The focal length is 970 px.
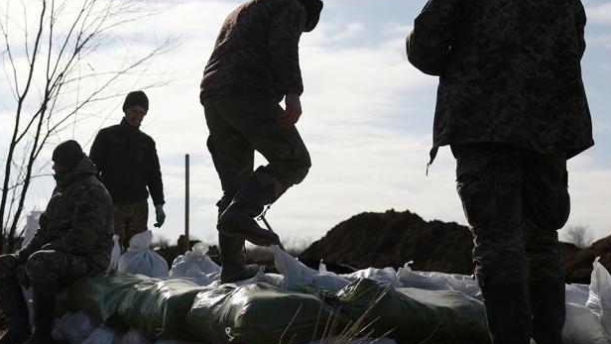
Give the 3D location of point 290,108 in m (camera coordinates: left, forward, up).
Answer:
(0.07, 4.46, 0.29)

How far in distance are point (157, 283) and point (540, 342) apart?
2.02 m

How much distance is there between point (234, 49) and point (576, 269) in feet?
19.7

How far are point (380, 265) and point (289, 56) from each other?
8.59m

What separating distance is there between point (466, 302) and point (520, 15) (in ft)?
4.18

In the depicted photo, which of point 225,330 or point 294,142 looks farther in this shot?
point 294,142

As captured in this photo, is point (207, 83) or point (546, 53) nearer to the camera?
point (546, 53)

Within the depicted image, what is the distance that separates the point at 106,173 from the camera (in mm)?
7535

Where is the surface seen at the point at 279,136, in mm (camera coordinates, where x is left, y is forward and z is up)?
(121, 4473, 165)

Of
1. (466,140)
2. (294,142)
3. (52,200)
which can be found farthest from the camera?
(52,200)

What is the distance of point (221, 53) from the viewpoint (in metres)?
4.62

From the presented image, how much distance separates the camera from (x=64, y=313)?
5.56m

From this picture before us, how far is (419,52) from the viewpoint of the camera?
133 inches

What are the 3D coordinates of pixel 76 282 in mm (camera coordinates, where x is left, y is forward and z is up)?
(1291, 5450, -622)

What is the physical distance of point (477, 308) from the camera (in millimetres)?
3999

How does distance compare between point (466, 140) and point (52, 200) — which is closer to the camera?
point (466, 140)

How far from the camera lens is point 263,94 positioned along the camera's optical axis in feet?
14.9

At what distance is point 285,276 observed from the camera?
4.22 m

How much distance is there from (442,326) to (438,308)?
9 centimetres

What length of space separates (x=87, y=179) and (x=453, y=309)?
257 cm

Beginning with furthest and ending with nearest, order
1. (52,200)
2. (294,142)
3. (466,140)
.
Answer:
1. (52,200)
2. (294,142)
3. (466,140)

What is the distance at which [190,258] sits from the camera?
244 inches

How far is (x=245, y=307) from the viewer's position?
3.60m
